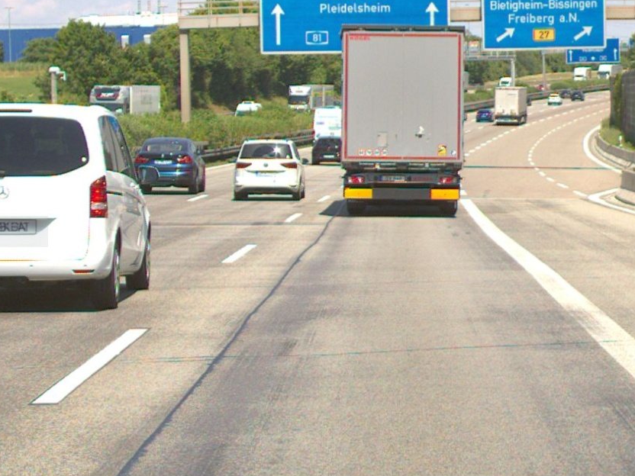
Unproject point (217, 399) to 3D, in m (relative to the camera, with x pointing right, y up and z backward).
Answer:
(-0.59, -0.95, -15.56)

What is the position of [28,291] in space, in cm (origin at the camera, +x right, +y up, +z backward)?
(-240, -44, -2183)

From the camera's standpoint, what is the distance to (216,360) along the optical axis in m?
18.3

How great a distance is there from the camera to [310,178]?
67.4m

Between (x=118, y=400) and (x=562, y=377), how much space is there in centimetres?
305

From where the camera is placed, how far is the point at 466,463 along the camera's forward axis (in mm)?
12423

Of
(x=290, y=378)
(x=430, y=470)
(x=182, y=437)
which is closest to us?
(x=430, y=470)

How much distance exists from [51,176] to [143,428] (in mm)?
8082

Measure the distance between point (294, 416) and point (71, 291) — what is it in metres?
7.69

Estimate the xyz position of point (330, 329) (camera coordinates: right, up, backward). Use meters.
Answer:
(0.11, -0.74, -21.46)

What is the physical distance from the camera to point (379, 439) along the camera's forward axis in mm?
13403

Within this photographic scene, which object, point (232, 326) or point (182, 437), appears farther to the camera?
point (232, 326)

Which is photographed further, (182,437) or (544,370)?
(544,370)

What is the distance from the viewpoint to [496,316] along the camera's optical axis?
2265 cm

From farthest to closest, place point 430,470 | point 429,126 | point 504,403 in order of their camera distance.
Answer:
1. point 429,126
2. point 504,403
3. point 430,470

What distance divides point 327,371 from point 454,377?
109 centimetres

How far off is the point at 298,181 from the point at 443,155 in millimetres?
14326

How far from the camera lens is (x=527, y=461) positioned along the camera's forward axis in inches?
494

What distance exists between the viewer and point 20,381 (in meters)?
17.0

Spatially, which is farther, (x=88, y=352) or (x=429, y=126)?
(x=429, y=126)

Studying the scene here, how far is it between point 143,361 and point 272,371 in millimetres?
1049

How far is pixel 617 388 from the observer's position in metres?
16.3

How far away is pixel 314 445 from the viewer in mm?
13163
